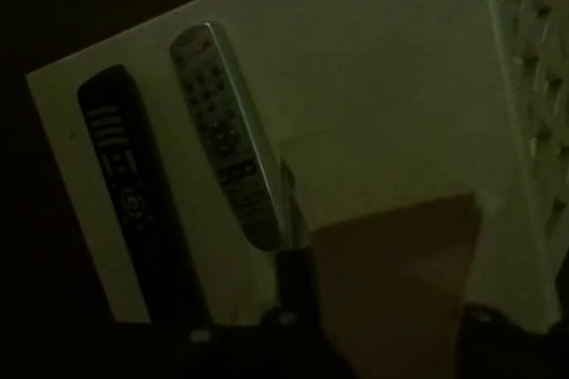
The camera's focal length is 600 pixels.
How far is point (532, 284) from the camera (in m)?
0.360
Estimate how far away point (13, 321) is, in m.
0.555
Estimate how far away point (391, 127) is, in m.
0.375
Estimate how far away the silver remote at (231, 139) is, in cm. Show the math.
Real span: about 4.8 cm
Endpoints: (203, 151), (262, 127)
Apparent span = sqrt((262 - 203)^2 + (151 - 127)^2) = 64 px
Distance from the camera = focal length * real span / apparent span = 600 * 4.8 / 64 = 45.0 cm
